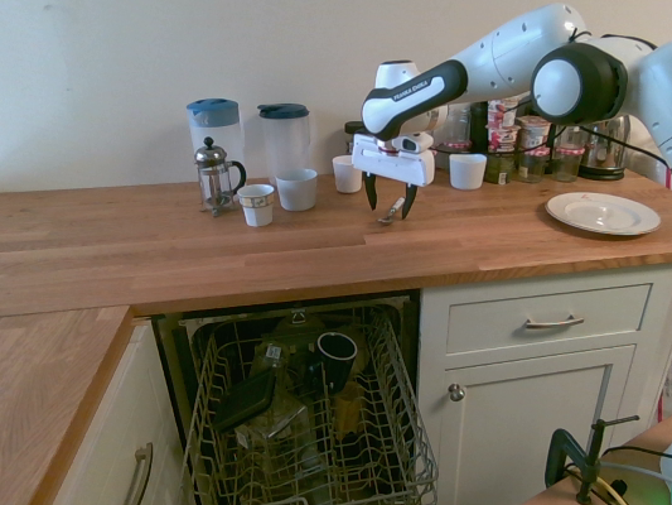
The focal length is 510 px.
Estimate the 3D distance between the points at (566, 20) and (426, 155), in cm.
43.6
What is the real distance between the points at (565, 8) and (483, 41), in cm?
13.2
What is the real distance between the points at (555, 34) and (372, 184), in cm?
57.7
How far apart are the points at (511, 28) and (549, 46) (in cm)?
7.3
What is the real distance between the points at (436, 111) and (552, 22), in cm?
31.5
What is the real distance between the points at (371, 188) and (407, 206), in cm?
10.1
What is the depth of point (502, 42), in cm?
75.3
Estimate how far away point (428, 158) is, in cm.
108.1
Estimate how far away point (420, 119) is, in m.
0.96
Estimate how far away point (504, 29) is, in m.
0.76
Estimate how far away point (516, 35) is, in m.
0.73
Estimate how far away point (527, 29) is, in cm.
71.8
